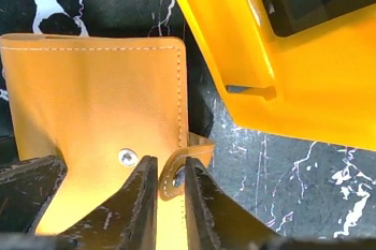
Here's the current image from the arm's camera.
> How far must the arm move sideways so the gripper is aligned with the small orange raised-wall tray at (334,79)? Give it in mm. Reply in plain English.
About 48 millimetres right.
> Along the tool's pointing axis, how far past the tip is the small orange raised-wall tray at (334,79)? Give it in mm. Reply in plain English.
Close to 6 millimetres.
